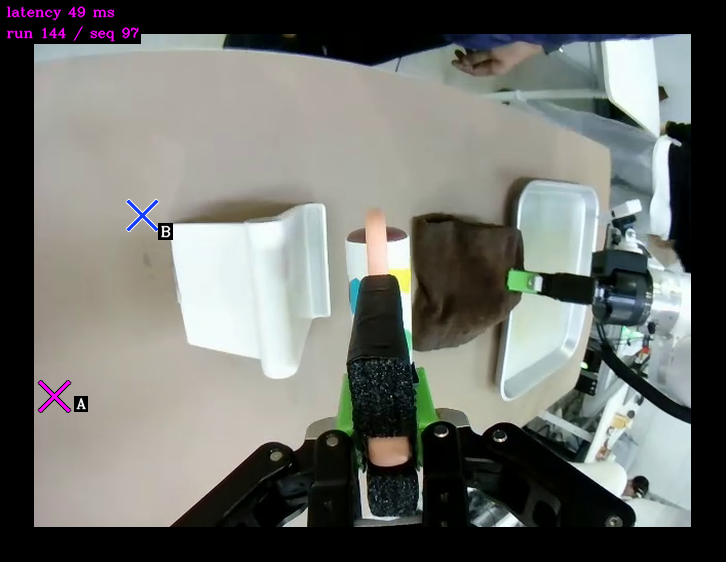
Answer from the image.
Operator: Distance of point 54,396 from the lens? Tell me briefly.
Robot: 22.7 centimetres.
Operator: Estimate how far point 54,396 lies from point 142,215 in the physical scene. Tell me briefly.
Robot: Straight line: 17.6 centimetres.
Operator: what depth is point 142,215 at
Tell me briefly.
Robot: 24.6 centimetres or so.
